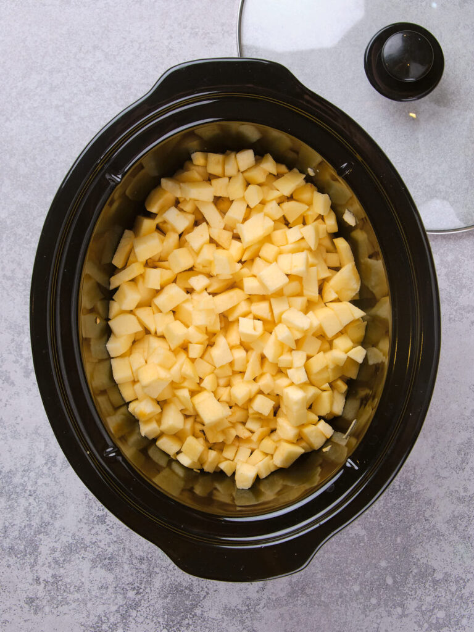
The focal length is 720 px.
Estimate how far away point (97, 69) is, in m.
0.570
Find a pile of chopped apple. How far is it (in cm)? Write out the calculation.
Pixel: (236, 316)
Edge pixels: (233, 152), (241, 488)
Apparent span = √((241 − 233)² + (488 − 152)²) = 336 px
True span ≈ 23.1 cm
Depth = focal length × true span / apparent span = 720 × 23.1 / 336 = 49.5 cm
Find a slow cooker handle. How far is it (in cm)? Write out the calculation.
Pixel: (224, 80)
Edge pixels: (145, 94), (294, 76)
Apparent span = √((294 − 145)² + (94 − 76)²) = 150 px
True span ≈ 9.3 cm
Depth = focal length × true span / apparent span = 720 × 9.3 / 150 = 44.6 cm
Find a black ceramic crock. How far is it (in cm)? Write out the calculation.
Pixel: (80, 320)
Edge pixels: (224, 58), (243, 578)
Apparent span = √((243 − 224)² + (578 − 58)²) = 520 px
True span ≈ 33.4 cm
Depth = focal length × true span / apparent span = 720 × 33.4 / 520 = 46.2 cm
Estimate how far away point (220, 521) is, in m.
0.472
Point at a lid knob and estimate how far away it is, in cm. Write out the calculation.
Pixel: (403, 62)
Edge pixels: (365, 49), (442, 74)
Apparent span = √((442 − 365)² + (74 − 49)²) = 81 px
True span ≈ 5.8 cm
Depth = focal length × true span / apparent span = 720 × 5.8 / 81 = 51.6 cm
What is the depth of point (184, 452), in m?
0.502
